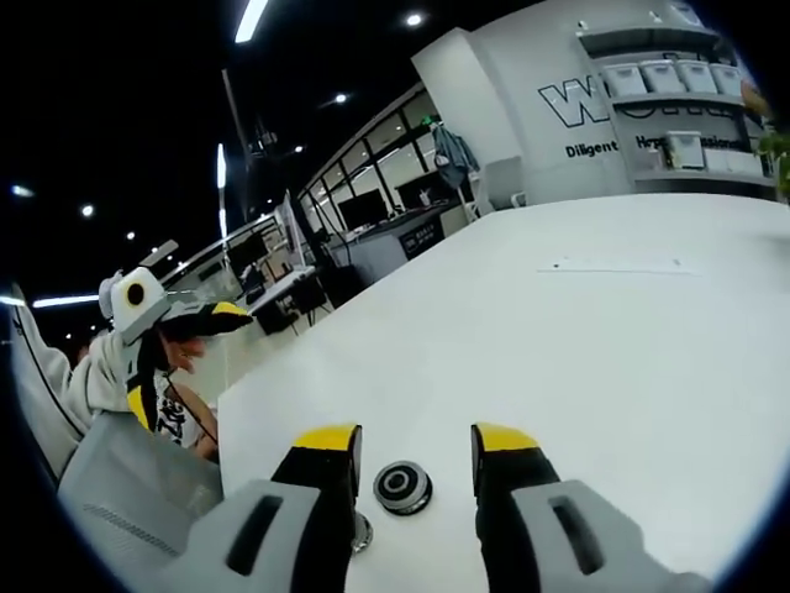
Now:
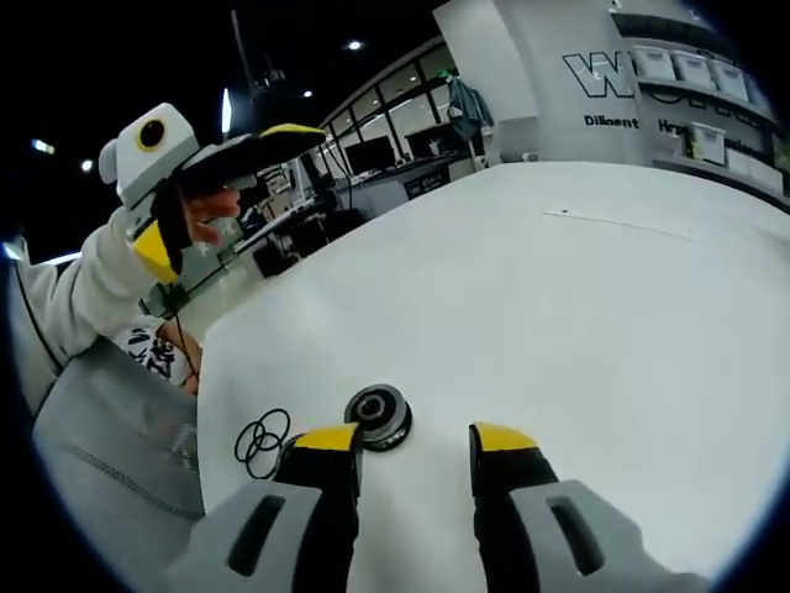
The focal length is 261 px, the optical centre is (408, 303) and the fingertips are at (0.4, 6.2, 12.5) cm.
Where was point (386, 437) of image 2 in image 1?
[410, 505]
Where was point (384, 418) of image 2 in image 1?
[408, 490]
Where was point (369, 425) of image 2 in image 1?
[394, 496]
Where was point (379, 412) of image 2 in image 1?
[404, 485]
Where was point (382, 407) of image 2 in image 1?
[406, 480]
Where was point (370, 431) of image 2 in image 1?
[395, 501]
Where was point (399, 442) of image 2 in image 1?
[421, 509]
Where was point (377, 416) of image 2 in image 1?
[401, 489]
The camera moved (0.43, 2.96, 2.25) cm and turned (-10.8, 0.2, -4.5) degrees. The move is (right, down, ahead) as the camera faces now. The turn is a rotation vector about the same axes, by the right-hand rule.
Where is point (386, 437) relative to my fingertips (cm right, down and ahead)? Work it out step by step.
Same point in image 1: (410, 505)
Lens distortion: too large to triangulate
Depth by eye: about 13.6 cm
Right of the camera: about -1.2 cm
Down from the camera: about 7.7 cm
Offset = (right, down, depth) - fingertips = (-1.2, 7.7, 13.6) - (0.4, 6.2, 12.5) = (-1.6, 1.5, 1.1) cm
Between the fingers? maybe
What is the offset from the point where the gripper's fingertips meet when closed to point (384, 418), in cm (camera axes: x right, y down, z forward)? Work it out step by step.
Same point in image 1: (408, 490)
Lens distortion: too large to triangulate
Depth by eye: about 14.0 cm
Right of the camera: about -1.4 cm
Down from the camera: about 6.6 cm
Offset = (right, down, depth) - fingertips = (-1.4, 6.6, 14.0) - (0.4, 6.2, 12.5) = (-1.8, 0.4, 1.5) cm
Between the fingers? maybe
